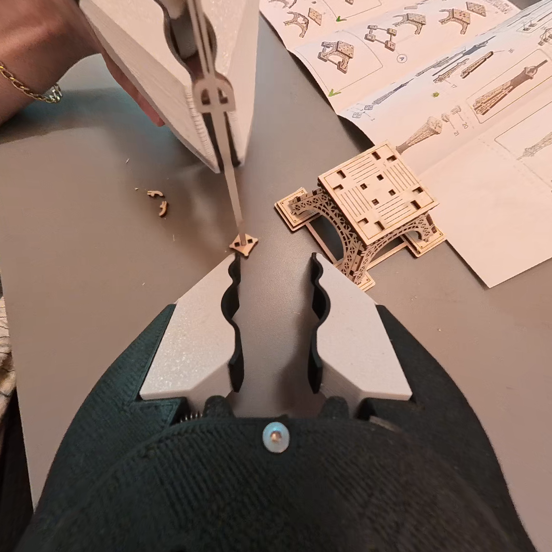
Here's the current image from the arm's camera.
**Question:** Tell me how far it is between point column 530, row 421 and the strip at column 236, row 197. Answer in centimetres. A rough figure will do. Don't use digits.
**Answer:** Nineteen centimetres.

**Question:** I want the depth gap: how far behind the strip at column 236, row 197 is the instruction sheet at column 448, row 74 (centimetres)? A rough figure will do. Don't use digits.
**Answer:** Five centimetres.

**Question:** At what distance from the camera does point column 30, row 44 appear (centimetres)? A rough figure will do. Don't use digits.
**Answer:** Fifteen centimetres.

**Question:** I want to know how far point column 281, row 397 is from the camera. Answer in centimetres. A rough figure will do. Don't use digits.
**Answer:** Thirteen centimetres.

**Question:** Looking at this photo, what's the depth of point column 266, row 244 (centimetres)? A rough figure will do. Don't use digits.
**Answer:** Sixteen centimetres.

